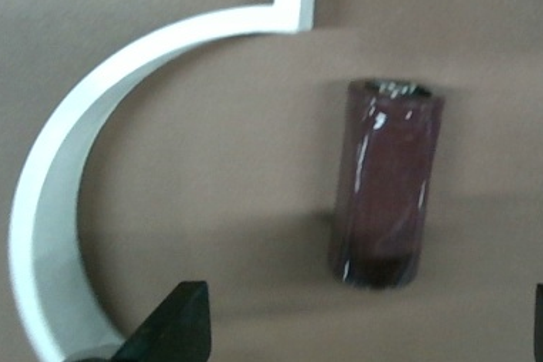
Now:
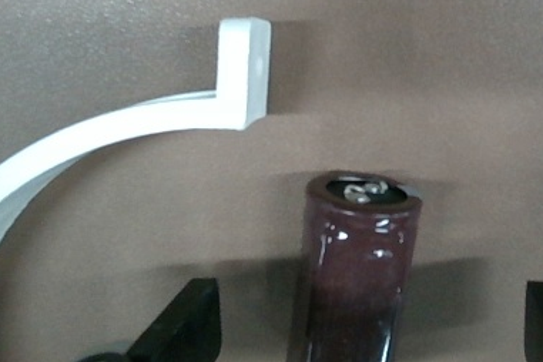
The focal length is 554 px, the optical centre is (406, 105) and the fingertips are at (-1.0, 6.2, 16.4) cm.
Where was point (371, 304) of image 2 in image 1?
[402, 182]
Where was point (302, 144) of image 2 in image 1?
[343, 56]
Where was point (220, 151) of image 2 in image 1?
[274, 60]
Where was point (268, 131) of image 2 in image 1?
[315, 44]
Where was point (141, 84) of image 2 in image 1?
[208, 2]
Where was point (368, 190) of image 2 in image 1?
[399, 89]
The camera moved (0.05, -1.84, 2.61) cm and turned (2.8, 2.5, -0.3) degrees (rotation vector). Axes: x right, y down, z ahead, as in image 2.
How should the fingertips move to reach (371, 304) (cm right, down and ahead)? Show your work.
In image 1: (402, 182)
Lens distortion: small
Without the rotation = (402, 182) rotated by (-2.8, -2.5, 0.3) degrees = (377, 210)
Parallax in y = 210 - 304 = -94 px
Pixels from centre = 210 - 105 = 105 px
Depth = (focal length * move down - pixels from centre * move ahead) / parallax = (554 * (-1.84) - 105 * 2.61) / (-94) = (-1019.36 - 274.05) / (-94) = -1293.41 / (-94) = 13.8 cm
Right of the camera = (x - centre x) * depth / focal length = (371 - 406) * 13.8 / 554 = -0.9 cm
Down from the camera = (y - centre y) * depth / focal length = (304 - 105) * 13.8 / 554 = 5.0 cm
Offset = (right, down, depth) - fingertips = (-0.9, 5.0, 13.8) - (-1.0, 6.2, 16.4) = (0.1, -1.2, -2.6) cm
Between the fingers? maybe
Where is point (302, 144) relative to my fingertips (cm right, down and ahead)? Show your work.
In image 1: (343, 56)
Lens distortion: small
Without the rotation = (343, 56) rotated by (-2.8, -2.5, 0.3) degrees = (319, 83)
Parallax in y = 83 - 144 = -61 px
Pixels from centre = 83 - 105 = -22 px
Depth = (focal length * move down - pixels from centre * move ahead) / parallax = (554 * (-1.84) - (-22) * 2.61) / (-61) = (-1019.36 - (-57.42)) / (-61) = -961.94 / (-61) = 15.8 cm
Right of the camera = (x - centre x) * depth / focal length = (302 - 406) * 15.8 / 554 = -3.0 cm
Down from the camera = (y - centre y) * depth / focal length = (144 - 105) * 15.8 / 554 = 1.1 cm
Offset = (right, down, depth) - fingertips = (-3.0, 1.1, 15.8) - (-1.0, 6.2, 16.4) = (-2.0, -5.1, -0.6) cm
Between the fingers? no
